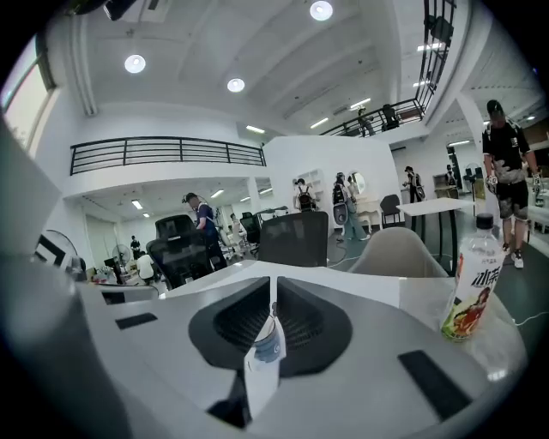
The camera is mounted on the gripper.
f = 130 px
Query: I need to know: is the railed balcony @ (164, 153) over 1.1 meters from the camera? Format: JSON
Result: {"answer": true}
Query: i need the depth for the surface at (304, 249)
(in metres) Roughly is fine. Format: JSON
Result: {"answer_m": 0.6}
Query: Which sits further from the lens, the surface at (267, 98) or the surface at (373, 132)? Format: JSON
Result: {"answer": "surface at (267, 98)"}
Query: Please compare the surface at (219, 101) and the surface at (169, 223) and say which is nearer to the camera. Format: JSON
Result: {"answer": "surface at (169, 223)"}
